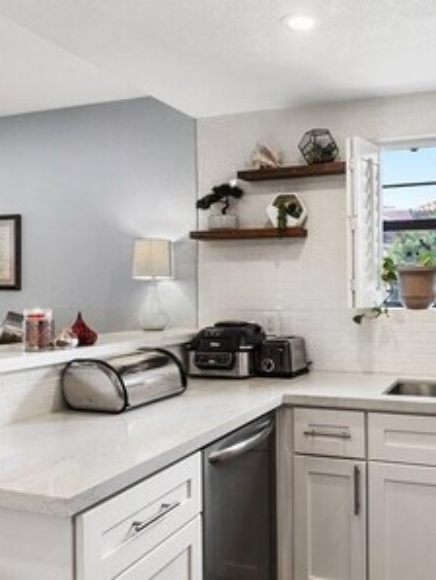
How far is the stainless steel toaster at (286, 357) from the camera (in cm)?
281.2
